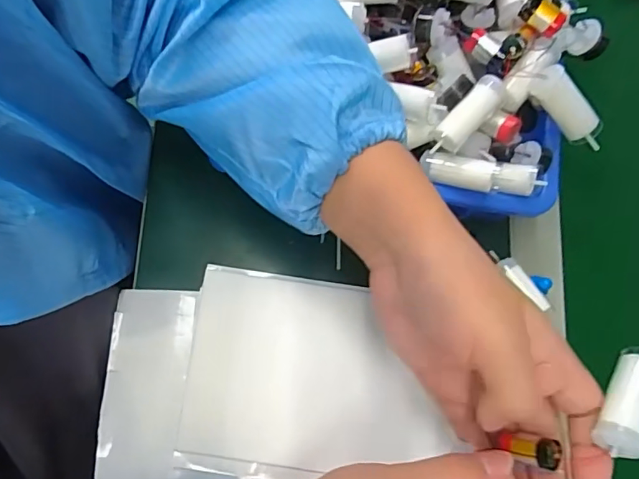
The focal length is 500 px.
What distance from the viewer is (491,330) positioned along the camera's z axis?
223 mm

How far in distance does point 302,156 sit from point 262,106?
3.5 cm

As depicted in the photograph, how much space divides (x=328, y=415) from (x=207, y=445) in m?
0.091

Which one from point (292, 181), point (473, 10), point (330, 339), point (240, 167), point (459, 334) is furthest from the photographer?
point (330, 339)

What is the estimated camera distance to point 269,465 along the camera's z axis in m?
0.342

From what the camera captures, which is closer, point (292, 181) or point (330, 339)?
point (292, 181)

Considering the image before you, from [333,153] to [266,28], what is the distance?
84 mm

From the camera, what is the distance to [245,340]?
374mm

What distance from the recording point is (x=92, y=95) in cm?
28.8

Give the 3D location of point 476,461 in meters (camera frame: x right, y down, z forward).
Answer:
(0.080, 0.114, 0.250)

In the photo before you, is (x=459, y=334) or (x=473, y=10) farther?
(x=473, y=10)

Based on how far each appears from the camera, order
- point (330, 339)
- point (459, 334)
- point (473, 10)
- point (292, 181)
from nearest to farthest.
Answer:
point (459, 334)
point (292, 181)
point (473, 10)
point (330, 339)

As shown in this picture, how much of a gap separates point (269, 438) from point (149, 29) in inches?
11.01

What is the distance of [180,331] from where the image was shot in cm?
36.9

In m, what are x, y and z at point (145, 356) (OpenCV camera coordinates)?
(-0.131, 0.088, 0.362)

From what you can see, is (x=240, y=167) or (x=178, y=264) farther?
(x=178, y=264)

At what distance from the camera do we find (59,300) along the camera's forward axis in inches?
10.97

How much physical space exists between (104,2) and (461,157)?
228 millimetres

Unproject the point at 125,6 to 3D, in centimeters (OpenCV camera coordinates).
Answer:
(-10.6, -12.6, 27.6)

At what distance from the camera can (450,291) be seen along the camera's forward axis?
0.761 feet

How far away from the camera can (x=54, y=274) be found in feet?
0.891

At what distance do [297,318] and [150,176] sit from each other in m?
0.166

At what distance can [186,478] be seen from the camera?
335 millimetres
